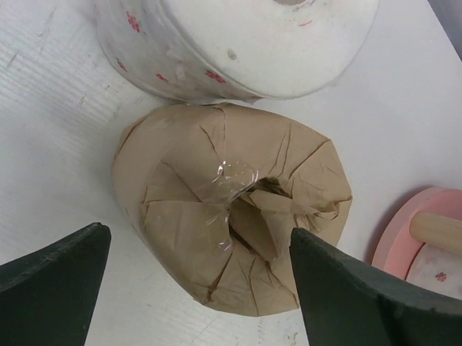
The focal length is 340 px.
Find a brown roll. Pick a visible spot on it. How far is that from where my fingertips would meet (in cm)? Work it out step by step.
Where the fingertips would meet: at (198, 232), depth ≈ 14.9 cm
Brown roll: at (229, 174), depth ≈ 14.6 cm
Forward = object depth - fingertip depth = 14.6 - 14.9 = -0.3 cm
Right of the fingertips ≈ 1.3 cm
Down from the fingertips ≈ -2.5 cm
Straight-line distance = sqrt(forward^2 + right^2 + down^2) = sqrt((-0.3)^2 + 1.3^2 + (-2.5)^2) = 2.8 cm
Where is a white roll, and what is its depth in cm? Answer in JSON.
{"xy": [200, 50], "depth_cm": 12.7}
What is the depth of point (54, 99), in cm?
21.0
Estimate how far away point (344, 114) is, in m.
0.312
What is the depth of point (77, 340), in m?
0.116
